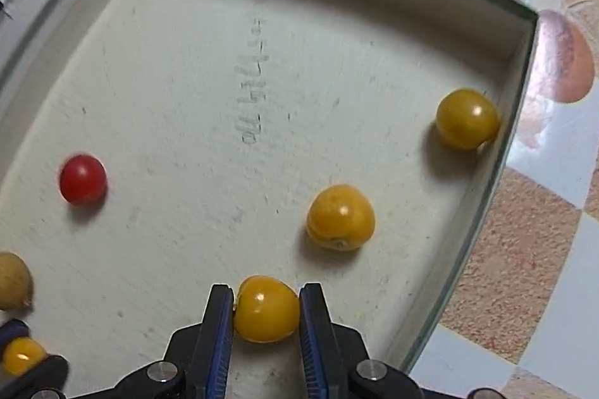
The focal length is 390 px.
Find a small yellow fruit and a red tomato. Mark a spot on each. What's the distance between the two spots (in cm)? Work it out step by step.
Small yellow fruit: at (267, 311), depth ≈ 11.7 cm
Red tomato: at (81, 177), depth ≈ 14.4 cm
Offset in the image plane ≈ 8.6 cm
Depth offset = 14.4 - 11.7 = 2.7 cm
Total distance = √(offset in the image plane² + depth offset²) = √(8.6² + 2.7²) = 9.0 cm
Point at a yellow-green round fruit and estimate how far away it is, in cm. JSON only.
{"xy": [7, 286], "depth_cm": 14.3}
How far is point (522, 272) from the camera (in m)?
0.12
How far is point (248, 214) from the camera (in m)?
0.14
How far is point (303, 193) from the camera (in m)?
0.14
